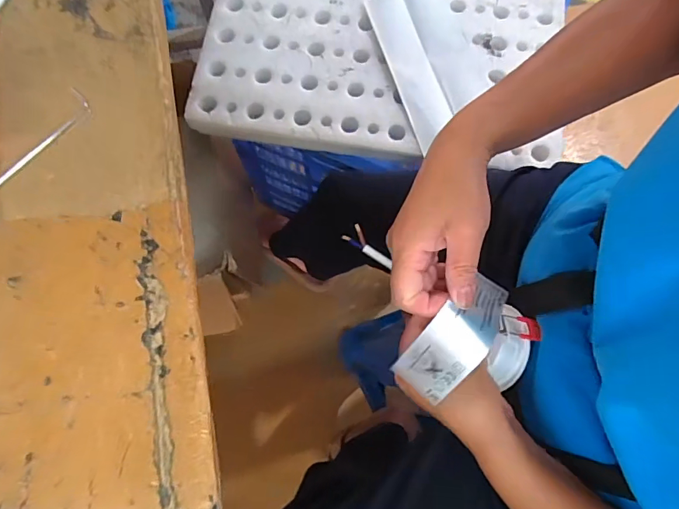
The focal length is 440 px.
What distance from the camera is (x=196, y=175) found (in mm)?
766

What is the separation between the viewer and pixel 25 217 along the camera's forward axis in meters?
0.25

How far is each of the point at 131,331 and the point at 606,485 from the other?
12.26 inches

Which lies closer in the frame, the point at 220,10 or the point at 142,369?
the point at 142,369

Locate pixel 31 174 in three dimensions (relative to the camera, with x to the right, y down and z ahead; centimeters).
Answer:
(-17.7, -4.6, 25.5)

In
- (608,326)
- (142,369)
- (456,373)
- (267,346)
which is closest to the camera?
(142,369)

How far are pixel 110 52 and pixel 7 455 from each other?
0.23m

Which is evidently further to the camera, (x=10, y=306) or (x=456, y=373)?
(x=456, y=373)

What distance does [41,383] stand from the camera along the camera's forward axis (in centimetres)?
22.4

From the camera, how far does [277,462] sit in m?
0.92

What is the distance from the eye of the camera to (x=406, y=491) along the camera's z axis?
385mm

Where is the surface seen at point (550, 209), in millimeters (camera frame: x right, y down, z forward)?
(197, -42, 408)

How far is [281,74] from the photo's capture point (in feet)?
2.16

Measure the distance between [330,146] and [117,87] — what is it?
40.1 centimetres

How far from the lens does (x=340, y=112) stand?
646 millimetres

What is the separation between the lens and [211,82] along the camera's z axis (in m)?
0.65

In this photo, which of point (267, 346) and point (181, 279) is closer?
point (181, 279)

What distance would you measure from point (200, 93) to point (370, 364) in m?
0.51

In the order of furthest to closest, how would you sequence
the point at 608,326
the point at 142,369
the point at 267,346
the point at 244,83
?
the point at 267,346 > the point at 244,83 > the point at 608,326 > the point at 142,369

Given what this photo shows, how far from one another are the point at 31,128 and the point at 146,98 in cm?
6.9

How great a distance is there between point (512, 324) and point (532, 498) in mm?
120

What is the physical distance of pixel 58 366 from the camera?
227 mm

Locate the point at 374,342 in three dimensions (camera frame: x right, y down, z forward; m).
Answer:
(0.063, 0.158, 0.787)
